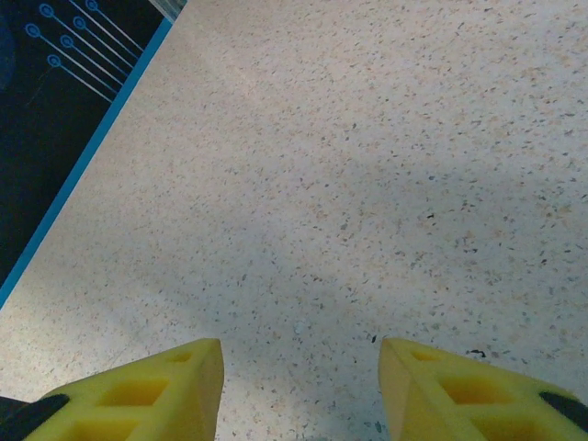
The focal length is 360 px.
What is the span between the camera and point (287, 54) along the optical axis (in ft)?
1.199

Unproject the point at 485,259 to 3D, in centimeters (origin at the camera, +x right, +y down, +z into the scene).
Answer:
(9.9, 1.8, 18.6)

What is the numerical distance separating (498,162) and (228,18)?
422mm

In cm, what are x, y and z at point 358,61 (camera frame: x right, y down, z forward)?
(5.4, -13.8, 30.3)

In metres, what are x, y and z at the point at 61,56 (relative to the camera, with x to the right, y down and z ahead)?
(-0.362, -0.259, 0.549)

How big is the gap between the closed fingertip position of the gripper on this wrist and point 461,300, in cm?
12.4

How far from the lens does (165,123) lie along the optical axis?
0.450m

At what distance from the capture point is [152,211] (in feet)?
1.241

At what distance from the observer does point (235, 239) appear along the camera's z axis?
293 mm

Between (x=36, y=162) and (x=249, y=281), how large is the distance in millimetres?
488

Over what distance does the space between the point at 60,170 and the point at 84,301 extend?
1.008 ft

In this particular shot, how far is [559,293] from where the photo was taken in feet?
0.533

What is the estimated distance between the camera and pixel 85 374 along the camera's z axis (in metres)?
0.325

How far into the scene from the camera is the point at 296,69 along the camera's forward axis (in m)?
0.347

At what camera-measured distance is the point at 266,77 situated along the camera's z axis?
1.209 feet

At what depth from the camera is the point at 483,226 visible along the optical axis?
193 mm

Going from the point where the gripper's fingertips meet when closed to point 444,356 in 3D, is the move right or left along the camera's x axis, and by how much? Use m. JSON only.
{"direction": "right", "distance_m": 0.031}

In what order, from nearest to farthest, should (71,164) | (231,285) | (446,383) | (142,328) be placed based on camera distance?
(446,383) < (231,285) < (142,328) < (71,164)

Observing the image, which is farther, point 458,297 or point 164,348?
point 164,348

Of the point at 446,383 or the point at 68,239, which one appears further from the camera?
the point at 68,239

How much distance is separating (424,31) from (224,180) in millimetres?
207

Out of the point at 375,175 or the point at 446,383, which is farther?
the point at 375,175

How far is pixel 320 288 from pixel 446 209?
3.56 inches

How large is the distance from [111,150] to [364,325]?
1.493 ft

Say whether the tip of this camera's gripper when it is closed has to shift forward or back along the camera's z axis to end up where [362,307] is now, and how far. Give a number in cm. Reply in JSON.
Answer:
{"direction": "forward", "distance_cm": 11.8}

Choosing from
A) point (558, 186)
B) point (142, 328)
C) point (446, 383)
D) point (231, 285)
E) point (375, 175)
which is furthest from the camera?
point (142, 328)

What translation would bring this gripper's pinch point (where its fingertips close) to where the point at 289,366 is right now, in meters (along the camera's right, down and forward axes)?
(-0.005, 0.053, 0.127)
